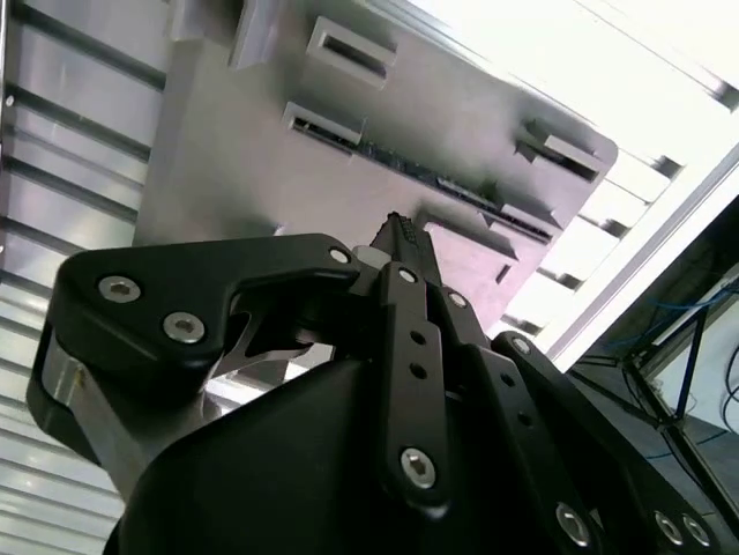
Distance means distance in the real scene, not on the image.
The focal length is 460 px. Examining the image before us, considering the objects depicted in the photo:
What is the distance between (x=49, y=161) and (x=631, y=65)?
11.85 inches

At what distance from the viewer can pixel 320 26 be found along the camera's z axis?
0.181 m

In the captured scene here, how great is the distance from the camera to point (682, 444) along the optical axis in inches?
39.22

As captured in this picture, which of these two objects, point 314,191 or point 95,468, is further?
point 95,468

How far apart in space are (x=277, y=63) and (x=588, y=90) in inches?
5.82

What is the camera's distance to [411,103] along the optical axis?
21.8cm

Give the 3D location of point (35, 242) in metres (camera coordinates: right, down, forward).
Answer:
(-0.200, -0.019, 0.272)

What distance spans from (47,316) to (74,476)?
40.5 cm

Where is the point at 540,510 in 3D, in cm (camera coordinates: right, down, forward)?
(2.5, 3.5, 6.7)

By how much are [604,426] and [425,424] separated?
2.10 inches

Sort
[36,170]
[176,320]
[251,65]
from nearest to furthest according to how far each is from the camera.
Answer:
[176,320] < [251,65] < [36,170]

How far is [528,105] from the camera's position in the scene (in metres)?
0.218

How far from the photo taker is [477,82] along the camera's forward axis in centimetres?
21.3

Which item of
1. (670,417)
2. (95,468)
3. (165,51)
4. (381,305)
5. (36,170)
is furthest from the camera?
(670,417)

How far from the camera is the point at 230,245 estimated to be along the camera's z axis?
102 mm

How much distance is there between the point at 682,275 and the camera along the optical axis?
1204mm

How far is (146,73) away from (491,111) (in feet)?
0.557

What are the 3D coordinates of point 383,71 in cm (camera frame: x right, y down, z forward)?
(0.7, -8.6, 19.4)

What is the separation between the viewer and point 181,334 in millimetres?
74

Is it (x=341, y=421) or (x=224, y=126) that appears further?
(x=224, y=126)

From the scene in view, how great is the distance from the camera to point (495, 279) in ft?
0.841

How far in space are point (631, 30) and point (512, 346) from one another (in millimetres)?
174

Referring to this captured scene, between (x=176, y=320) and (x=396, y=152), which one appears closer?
(x=176, y=320)
